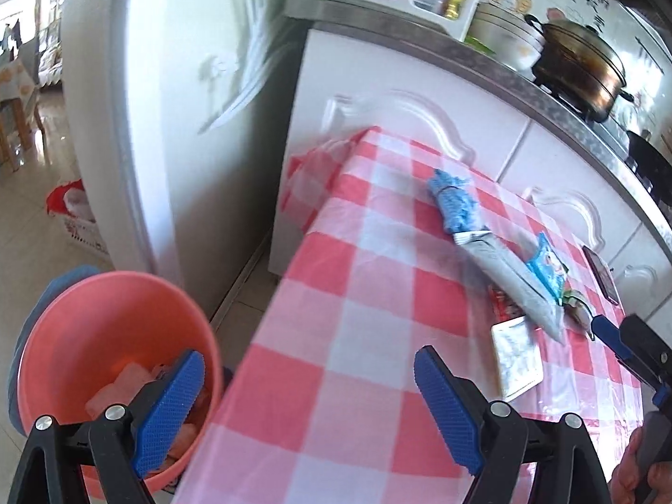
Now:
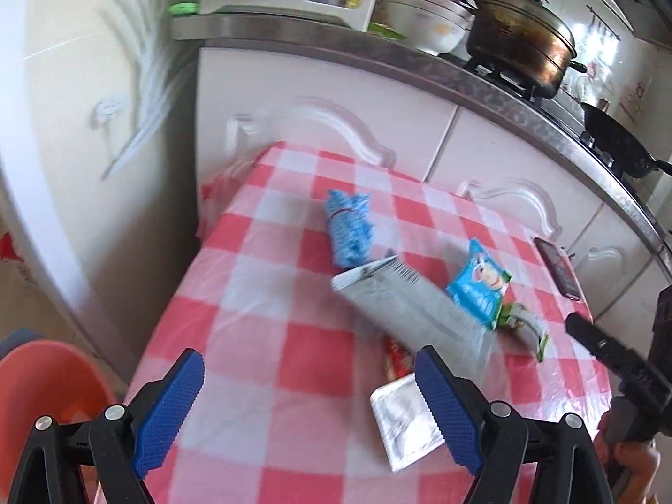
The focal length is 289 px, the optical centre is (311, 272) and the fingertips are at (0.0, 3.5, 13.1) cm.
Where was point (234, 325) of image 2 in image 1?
[372, 264]
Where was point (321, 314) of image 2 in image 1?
[438, 266]
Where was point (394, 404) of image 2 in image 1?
[504, 341]
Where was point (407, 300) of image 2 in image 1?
[506, 263]
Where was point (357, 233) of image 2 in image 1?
[466, 205]
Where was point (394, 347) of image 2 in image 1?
[499, 298]
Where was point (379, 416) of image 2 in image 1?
[497, 347]
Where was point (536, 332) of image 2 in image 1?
[591, 315]
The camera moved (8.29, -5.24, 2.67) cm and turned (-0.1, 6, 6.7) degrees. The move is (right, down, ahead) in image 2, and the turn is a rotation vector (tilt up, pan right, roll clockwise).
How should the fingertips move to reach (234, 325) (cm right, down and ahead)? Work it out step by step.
Match in image 1: (372, 264)
Lens distortion: small
Corrected for the turn = (372, 264) rotated by (0.1, -6, -6.7) degrees = (340, 258)
Disparity in x = 340 - 234 = 106 px
Pixels from centre = 340 - 311 = 29 px
Depth = (focal length × move right - pixels from centre × move ahead) / disparity = (289 × 8.29 - 29 × 2.67) / 106 = (2395.81 - 77.43) / 106 = 2318.38 / 106 = 21.9 cm
Right of the camera ≈ -6.0 cm
Down from the camera ≈ 4.2 cm
Offset = (right, down, depth) - fingertips = (-6.0, 4.2, 21.9) - (0.0, 3.5, 13.1) = (-6.0, 0.7, 8.8) cm
If I closed now, would that point be between the fingertips? no
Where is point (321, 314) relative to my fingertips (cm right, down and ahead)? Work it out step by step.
Match in image 1: (438, 266)
Lens distortion: too large to triangulate
Estimated depth ≈ 23.7 cm
Right of the camera = (x - centre x) × depth / focal length = (321 - 311) × 23.7 / 289 = 0.8 cm
Down from the camera = (y - centre y) × depth / focal length = (314 - 272) × 23.7 / 289 = 3.4 cm
Offset = (right, down, depth) - fingertips = (0.8, 3.4, 23.7) - (0.0, 3.5, 13.1) = (0.8, -0.1, 10.6) cm
If I closed now, would that point be between the fingertips? no
